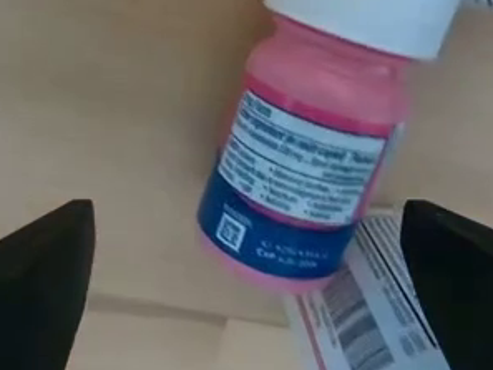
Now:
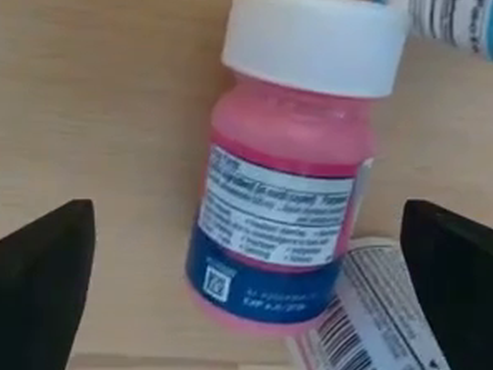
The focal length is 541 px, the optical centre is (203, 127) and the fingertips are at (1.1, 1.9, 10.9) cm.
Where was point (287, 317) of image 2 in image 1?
[299, 273]
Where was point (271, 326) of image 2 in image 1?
[281, 279]
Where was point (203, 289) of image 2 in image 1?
[215, 236]
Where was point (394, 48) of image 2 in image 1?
[446, 10]
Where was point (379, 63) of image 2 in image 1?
[428, 24]
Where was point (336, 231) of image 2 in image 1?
[358, 191]
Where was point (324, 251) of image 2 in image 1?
[344, 210]
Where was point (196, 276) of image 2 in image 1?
[208, 222]
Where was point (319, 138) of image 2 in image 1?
[357, 94]
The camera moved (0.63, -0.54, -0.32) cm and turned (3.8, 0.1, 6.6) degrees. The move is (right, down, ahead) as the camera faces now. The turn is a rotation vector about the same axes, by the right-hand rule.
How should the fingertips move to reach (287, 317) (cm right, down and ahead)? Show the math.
Match in image 1: (299, 273)
Lens distortion: small
With the camera's turn undone = (299, 273) rotated by (-3.8, -0.1, -6.6) degrees = (318, 300)
Parallax in x = 318 − 287 = 31 px
Pixels from centre = 318 − 203 = 115 px
Depth = (focal length × move right − pixels from centre × move ahead) ÷ parallax = (541 × 0.63 − 115 × (-0.32)) ÷ 31 = (340.83 − (-36.8)) ÷ 31 = 377.63 ÷ 31 = 12.2 cm
Right of the camera = (x − centre x) × depth ÷ focal length = (287 − 203) × 12.2 ÷ 541 = 1.9 cm
Down from the camera = (y − centre y) × depth ÷ focal length = (317 − 127) × 12.2 ÷ 541 = 4.3 cm
Offset = (right, down, depth) − fingertips = (1.9, 4.3, 12.2) − (1.1, 1.9, 10.9) = (0.8, 2.4, 1.3) cm
Is that point where the fingertips would close? no
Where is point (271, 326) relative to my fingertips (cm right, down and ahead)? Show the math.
Match in image 1: (281, 279)
Lens distortion: small
With the camera's turn undone = (281, 279) rotated by (-3.8, -0.1, -6.6) degrees = (301, 308)
Parallax in x = 301 − 271 = 30 px
Pixels from centre = 301 − 203 = 98 px
Depth = (focal length × move right − pixels from centre × move ahead) ÷ parallax = (541 × 0.63 − 98 × (-0.32)) ÷ 30 = (340.83 − (-31.36)) ÷ 30 = 372.19 ÷ 30 = 12.4 cm
Right of the camera = (x − centre x) × depth ÷ focal length = (271 − 203) × 12.4 ÷ 541 = 1.6 cm
Down from the camera = (y − centre y) × depth ÷ focal length = (326 − 127) × 12.4 ÷ 541 = 4.6 cm
Offset = (right, down, depth) − fingertips = (1.6, 4.6, 12.4) − (1.1, 1.9, 10.9) = (0.5, 2.7, 1.5) cm
Is that point where the fingertips would close? no
